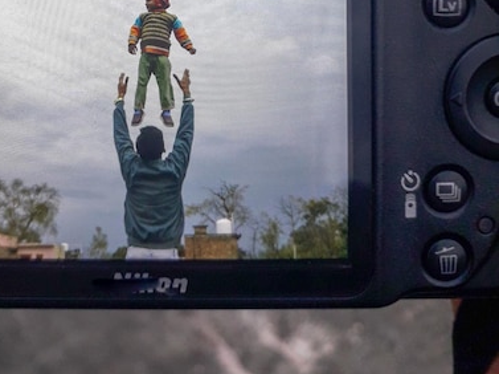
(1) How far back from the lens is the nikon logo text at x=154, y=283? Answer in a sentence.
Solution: It's roughly 24.3 centimeters from the lens.
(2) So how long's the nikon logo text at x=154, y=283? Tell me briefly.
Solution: around 1.2 centimeters
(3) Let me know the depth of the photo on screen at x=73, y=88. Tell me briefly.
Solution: 23.9 centimeters or so.
